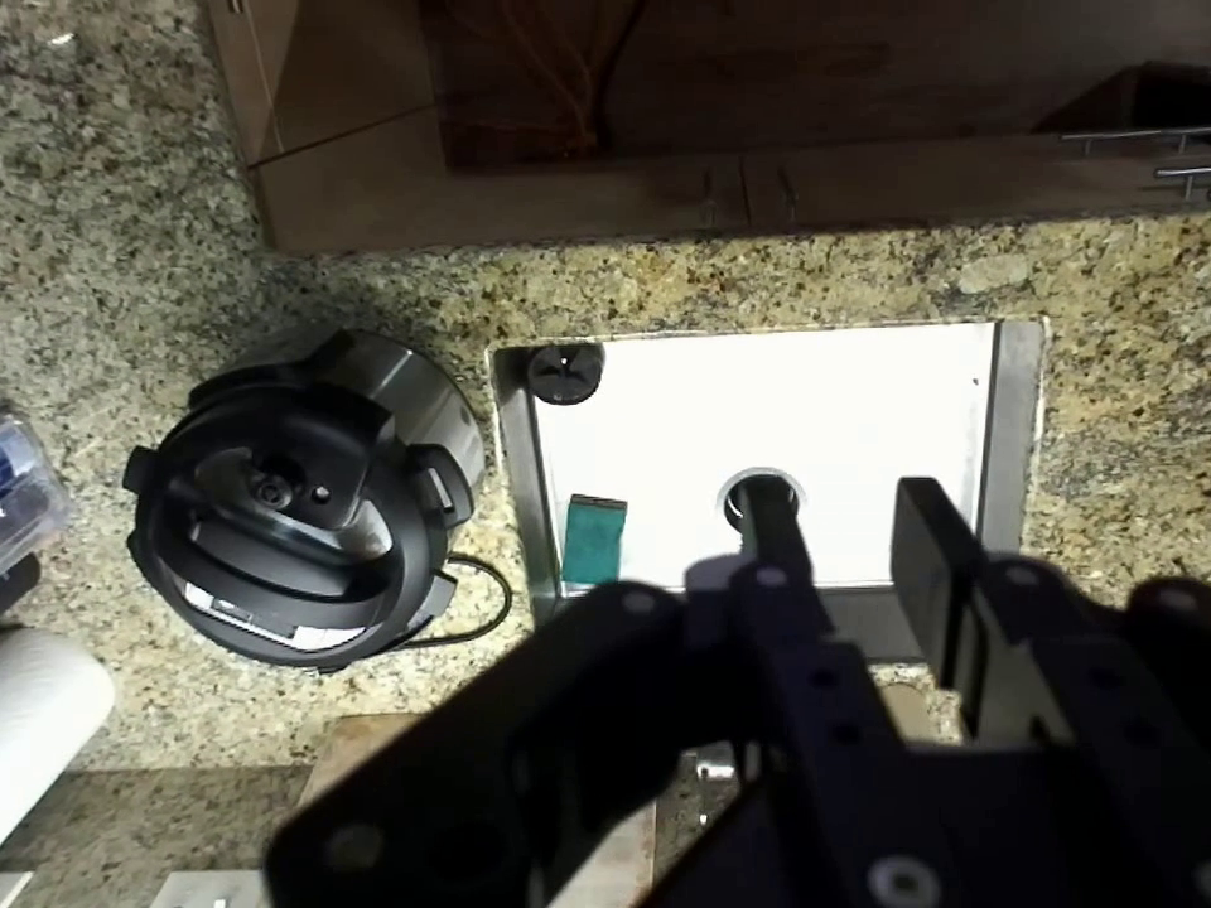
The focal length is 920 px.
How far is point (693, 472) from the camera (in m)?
1.111
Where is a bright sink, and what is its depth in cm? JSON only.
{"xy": [777, 405], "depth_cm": 107.0}
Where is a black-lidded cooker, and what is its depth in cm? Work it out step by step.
Position in the image: (304, 511)
Endpoints: (259, 364), (364, 658)
Size in pixels = √((364 - 259)² + (658 - 364)²) = 312 px
Actual size ≈ 24.2 cm
Depth = focal length · actual size / size in pixels = 920 · 24.2 / 312 = 71.4 cm
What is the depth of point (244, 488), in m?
0.658
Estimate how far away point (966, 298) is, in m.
0.838
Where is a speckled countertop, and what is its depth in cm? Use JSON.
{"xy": [1193, 377], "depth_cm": 86.8}
